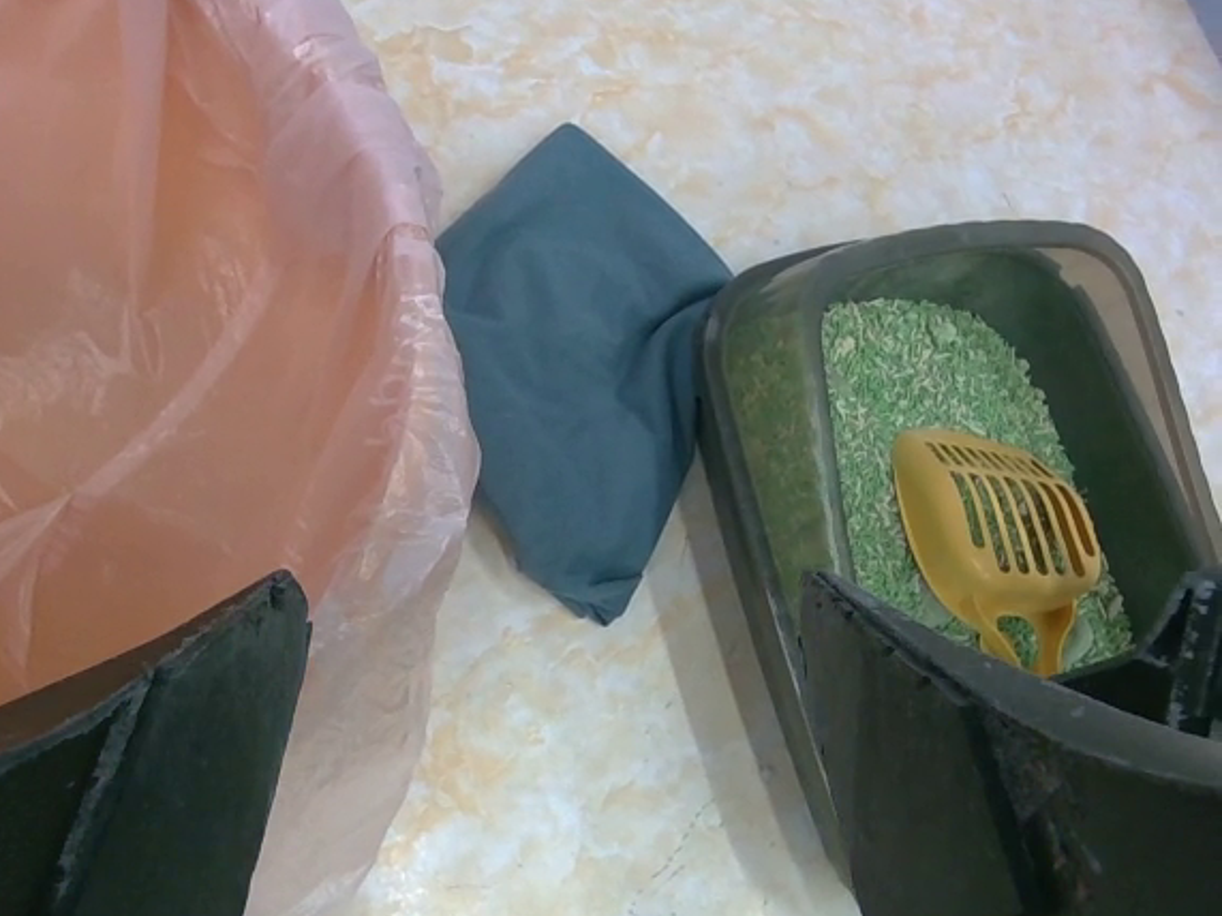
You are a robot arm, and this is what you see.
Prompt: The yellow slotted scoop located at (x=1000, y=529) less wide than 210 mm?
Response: yep

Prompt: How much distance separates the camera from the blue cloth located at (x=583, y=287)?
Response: about 443 mm

